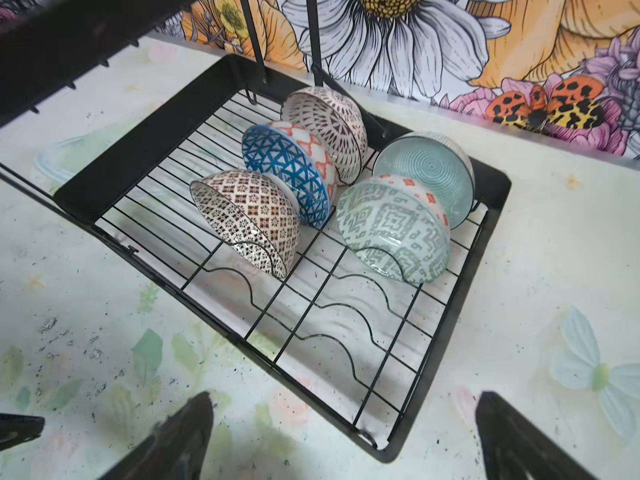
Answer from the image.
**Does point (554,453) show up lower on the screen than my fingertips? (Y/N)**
Y.

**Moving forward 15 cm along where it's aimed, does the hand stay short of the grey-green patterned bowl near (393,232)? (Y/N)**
Y

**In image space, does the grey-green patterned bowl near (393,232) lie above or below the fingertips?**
The grey-green patterned bowl near (393,232) appears above the fingertips in the picture.

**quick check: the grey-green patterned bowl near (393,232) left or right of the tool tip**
Confirmed: right.

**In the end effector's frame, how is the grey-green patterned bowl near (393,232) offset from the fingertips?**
Shift 5.8 cm right, 3.0 cm down and 22.2 cm forward.

